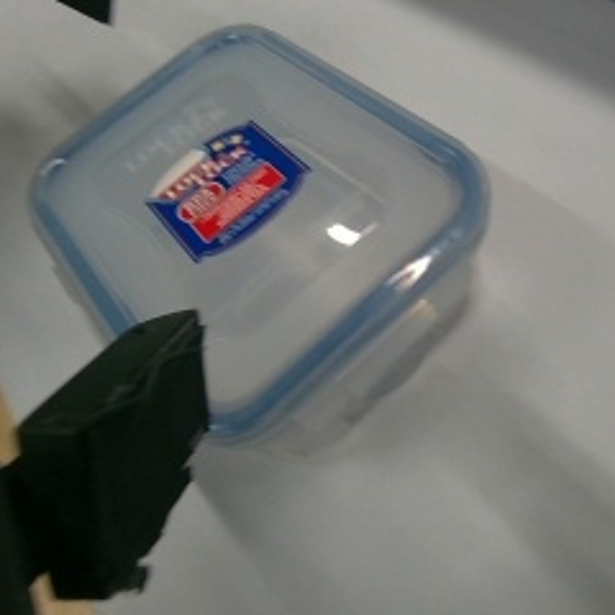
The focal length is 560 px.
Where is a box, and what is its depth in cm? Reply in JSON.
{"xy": [262, 231], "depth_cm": 13.6}
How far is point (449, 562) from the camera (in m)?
0.14
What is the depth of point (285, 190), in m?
0.14
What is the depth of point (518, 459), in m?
0.14
